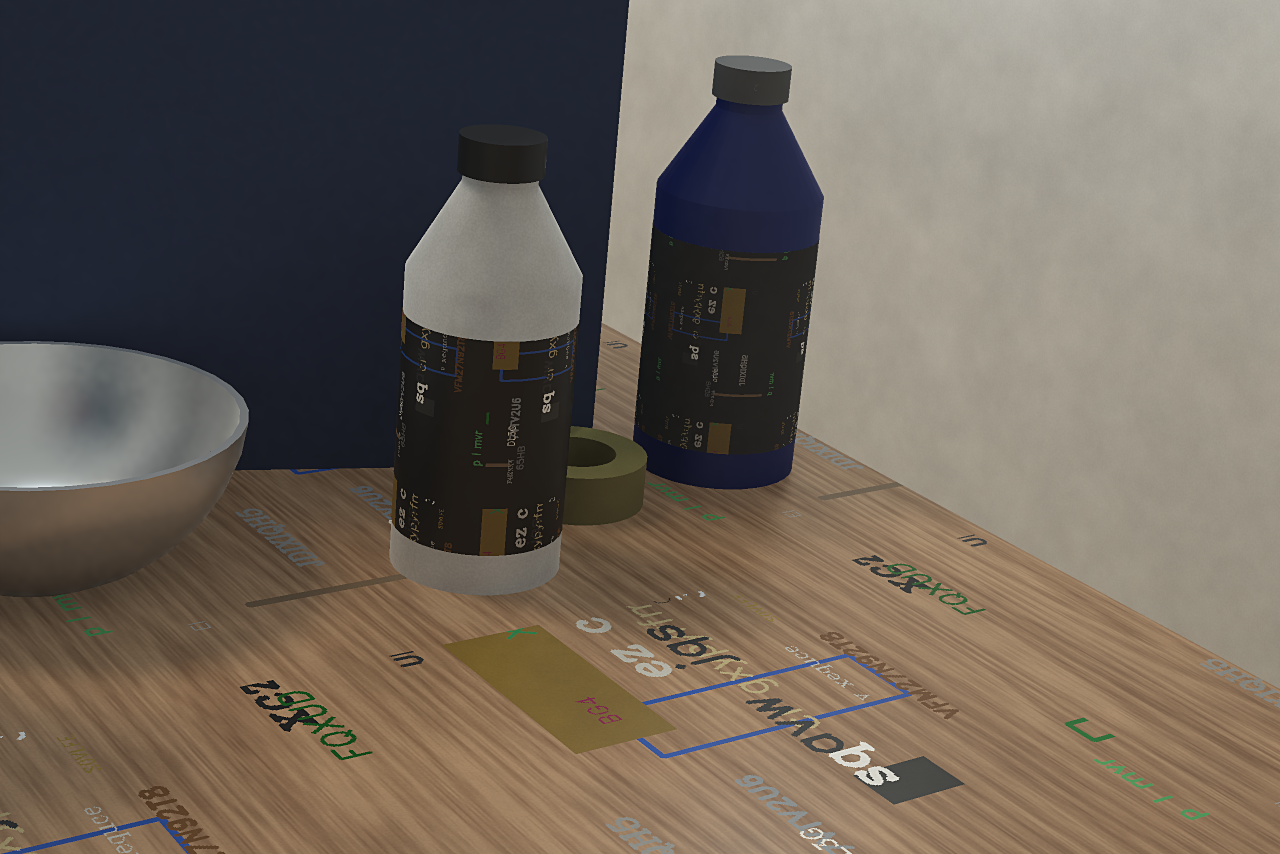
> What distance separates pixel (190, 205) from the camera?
838 mm
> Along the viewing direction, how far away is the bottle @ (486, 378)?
764 mm
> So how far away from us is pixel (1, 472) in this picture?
823 mm
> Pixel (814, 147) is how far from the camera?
1320 mm
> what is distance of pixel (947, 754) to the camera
711 mm
